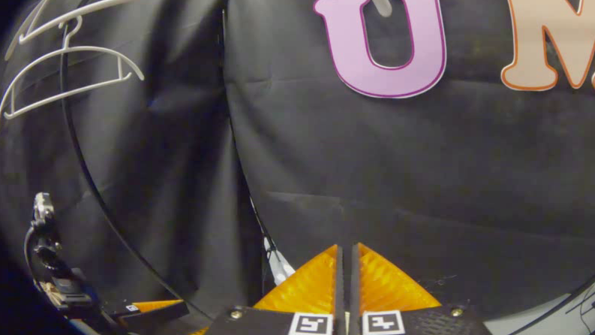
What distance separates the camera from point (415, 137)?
42.6 cm

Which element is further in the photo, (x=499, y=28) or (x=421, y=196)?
(x=421, y=196)

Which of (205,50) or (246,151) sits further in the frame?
(246,151)

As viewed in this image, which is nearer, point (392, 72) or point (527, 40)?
point (527, 40)

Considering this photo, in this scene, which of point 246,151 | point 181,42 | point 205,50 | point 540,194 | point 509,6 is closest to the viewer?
point 509,6

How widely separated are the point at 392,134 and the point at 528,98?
0.948 ft

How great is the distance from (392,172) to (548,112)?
0.36 m

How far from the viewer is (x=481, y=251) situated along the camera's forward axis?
0.43 m

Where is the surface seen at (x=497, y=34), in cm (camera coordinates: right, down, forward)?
(31.8, -24.9, 23.0)

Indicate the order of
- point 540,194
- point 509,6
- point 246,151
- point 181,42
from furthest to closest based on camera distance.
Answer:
1. point 246,151
2. point 181,42
3. point 540,194
4. point 509,6

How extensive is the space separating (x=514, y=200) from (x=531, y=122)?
0.20 m

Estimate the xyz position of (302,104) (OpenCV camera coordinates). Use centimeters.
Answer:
(0.9, -16.5, 54.4)

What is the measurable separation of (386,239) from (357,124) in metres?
0.35

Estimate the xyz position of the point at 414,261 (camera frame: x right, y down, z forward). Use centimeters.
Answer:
(30.8, 30.5, 56.3)

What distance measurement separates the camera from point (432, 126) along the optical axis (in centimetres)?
39.7

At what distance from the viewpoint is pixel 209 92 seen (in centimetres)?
61.2

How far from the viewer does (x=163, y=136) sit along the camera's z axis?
1.765 ft

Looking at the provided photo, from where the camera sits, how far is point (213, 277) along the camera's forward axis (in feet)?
2.29

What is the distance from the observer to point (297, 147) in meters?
0.61

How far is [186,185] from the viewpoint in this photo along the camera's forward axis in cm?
61.5

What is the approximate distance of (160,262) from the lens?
22.32 inches

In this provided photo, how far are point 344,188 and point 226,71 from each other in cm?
50.5

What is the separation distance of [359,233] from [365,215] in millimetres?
76
